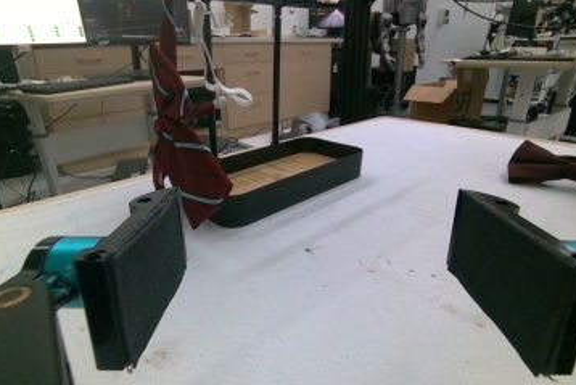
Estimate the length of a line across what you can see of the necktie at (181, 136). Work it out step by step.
True size ≈ 15.1 cm
Opposite edges: (160, 31), (200, 223)
Apparent size = √((200 − 160)² + (223 − 31)²) = 196 px
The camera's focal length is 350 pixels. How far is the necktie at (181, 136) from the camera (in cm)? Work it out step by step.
Depth = focal length × true size ÷ apparent size = 350 × 15.1 ÷ 196 = 27.0 cm
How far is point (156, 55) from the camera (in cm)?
24.7
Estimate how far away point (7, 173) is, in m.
2.237
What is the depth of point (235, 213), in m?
0.297
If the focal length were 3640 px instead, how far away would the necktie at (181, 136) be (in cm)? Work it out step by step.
Depth = focal length × true size ÷ apparent size = 3640 × 15.1 ÷ 196 = 280.4 cm
